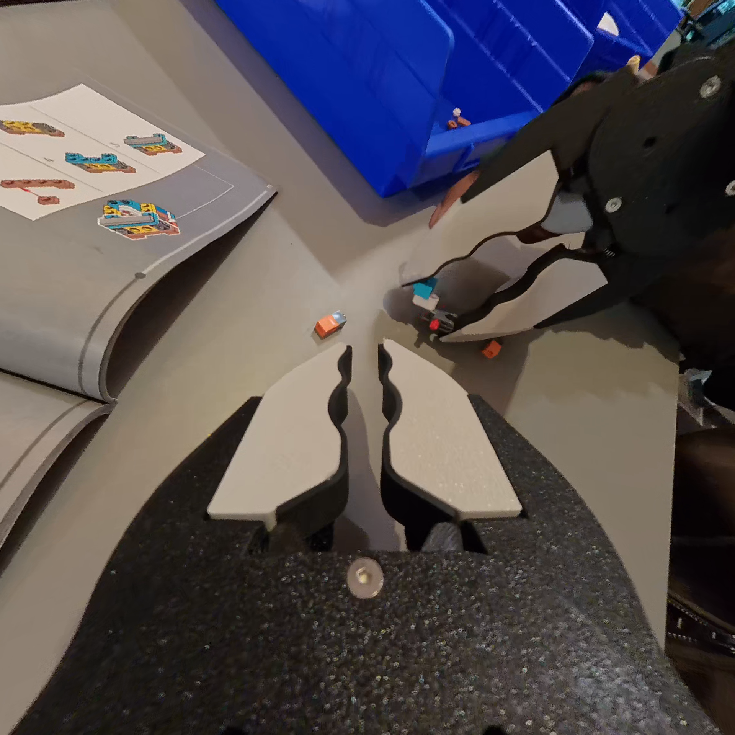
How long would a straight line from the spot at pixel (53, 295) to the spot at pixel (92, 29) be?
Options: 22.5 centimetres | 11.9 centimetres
22.5 centimetres
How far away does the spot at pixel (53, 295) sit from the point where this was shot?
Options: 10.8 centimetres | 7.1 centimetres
10.8 centimetres
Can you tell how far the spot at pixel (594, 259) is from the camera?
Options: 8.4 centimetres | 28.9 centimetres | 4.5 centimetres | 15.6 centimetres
15.6 centimetres
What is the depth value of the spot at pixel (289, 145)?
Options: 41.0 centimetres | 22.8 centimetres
22.8 centimetres
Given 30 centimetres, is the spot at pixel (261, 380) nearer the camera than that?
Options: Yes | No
Yes
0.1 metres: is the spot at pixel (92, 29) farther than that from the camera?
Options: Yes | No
Yes
